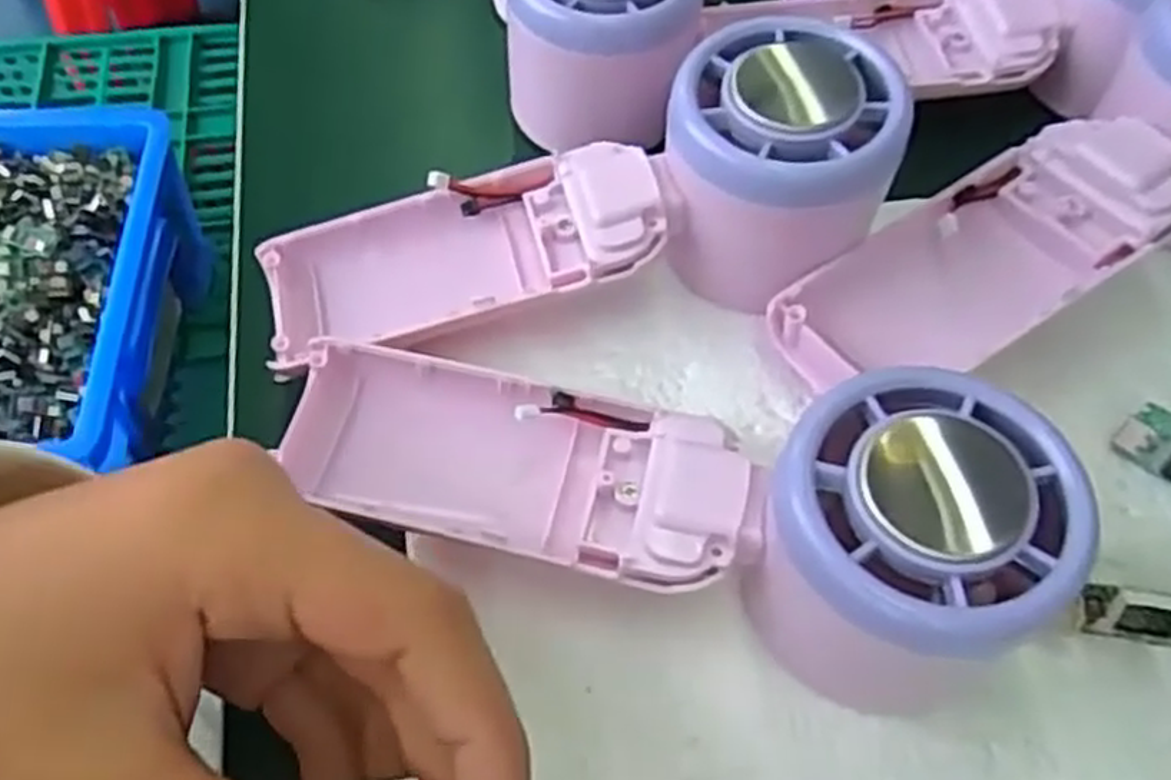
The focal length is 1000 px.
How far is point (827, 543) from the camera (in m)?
0.198
